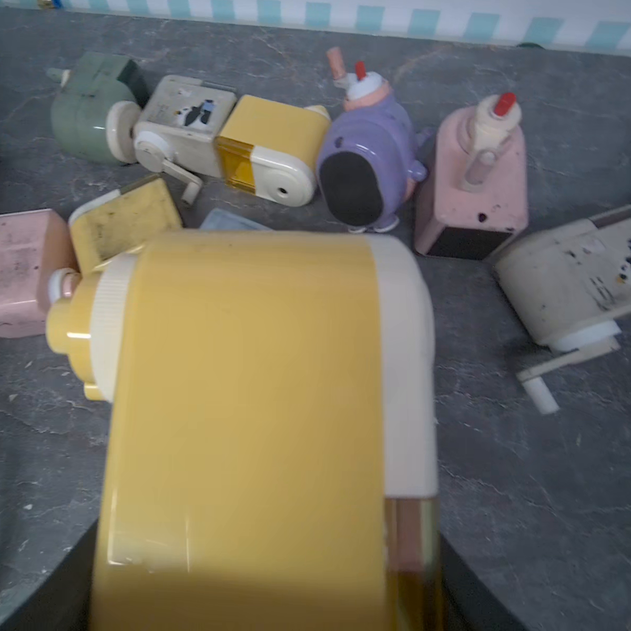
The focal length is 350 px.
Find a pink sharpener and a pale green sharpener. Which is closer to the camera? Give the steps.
Pink sharpener: pixel (18, 272), depth ~ 24.9 cm
Pale green sharpener: pixel (99, 103), depth ~ 30.7 cm
Compare the depths: 24.9 < 30.7
Closer to the camera: pink sharpener
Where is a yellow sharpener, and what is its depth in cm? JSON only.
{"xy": [270, 136], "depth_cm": 28.7}
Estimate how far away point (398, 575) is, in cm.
6.0
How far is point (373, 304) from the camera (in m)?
0.068
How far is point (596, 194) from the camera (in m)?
0.296
